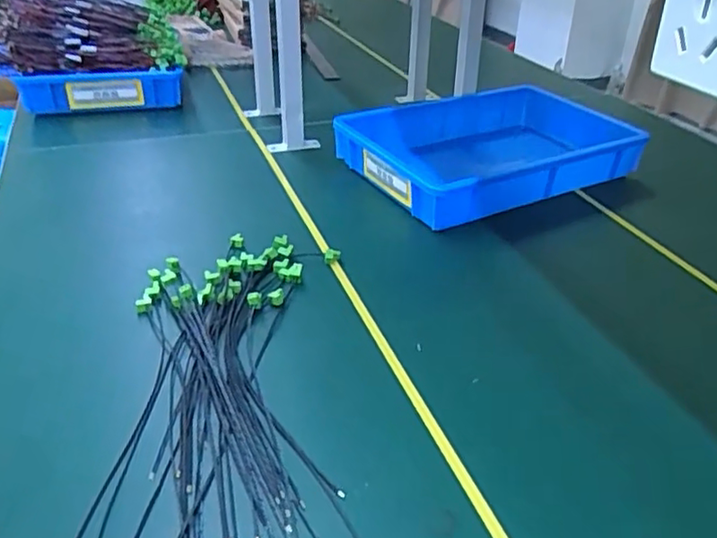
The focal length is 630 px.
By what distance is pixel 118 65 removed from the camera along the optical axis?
1.071 meters

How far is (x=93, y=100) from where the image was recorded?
108.4 cm

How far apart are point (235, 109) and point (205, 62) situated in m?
0.242

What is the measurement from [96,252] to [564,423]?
80.7 cm

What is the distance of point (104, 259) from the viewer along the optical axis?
1.070 metres

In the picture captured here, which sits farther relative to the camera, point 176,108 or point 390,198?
point 176,108

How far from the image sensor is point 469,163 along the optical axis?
108.7cm

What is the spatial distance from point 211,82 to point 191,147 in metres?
0.317

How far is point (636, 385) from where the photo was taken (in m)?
0.618

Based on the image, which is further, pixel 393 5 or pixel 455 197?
pixel 393 5

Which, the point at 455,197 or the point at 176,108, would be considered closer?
the point at 455,197

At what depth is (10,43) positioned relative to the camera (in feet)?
3.386

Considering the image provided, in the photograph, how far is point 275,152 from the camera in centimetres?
103.8

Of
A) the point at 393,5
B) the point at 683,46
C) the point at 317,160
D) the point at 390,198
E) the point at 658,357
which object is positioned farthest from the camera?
the point at 393,5

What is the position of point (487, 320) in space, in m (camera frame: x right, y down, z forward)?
(0.141, 0.055, 0.681)

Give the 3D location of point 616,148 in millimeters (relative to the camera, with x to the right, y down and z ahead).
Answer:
(397, -185, 935)

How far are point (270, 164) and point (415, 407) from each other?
0.547 m

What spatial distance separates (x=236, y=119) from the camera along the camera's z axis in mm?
1125

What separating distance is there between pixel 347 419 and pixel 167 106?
2.555 ft

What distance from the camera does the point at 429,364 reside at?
24.78 inches

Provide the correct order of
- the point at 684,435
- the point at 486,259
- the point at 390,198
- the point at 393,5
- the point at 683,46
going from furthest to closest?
1. the point at 393,5
2. the point at 390,198
3. the point at 486,259
4. the point at 684,435
5. the point at 683,46

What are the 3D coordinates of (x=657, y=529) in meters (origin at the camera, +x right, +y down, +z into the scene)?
(0.240, 0.208, 0.501)

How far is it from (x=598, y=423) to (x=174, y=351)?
1.349 ft
